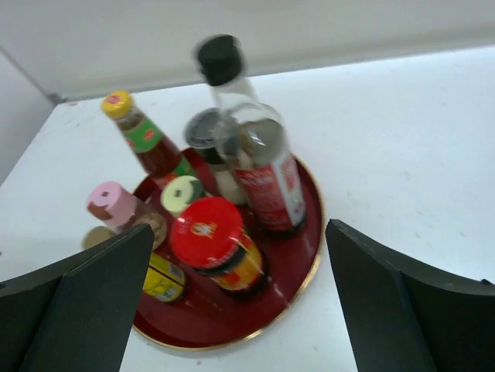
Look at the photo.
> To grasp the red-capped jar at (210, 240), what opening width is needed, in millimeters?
approximately 52 millimetres
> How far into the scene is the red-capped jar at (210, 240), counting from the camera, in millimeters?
approximately 256 millimetres
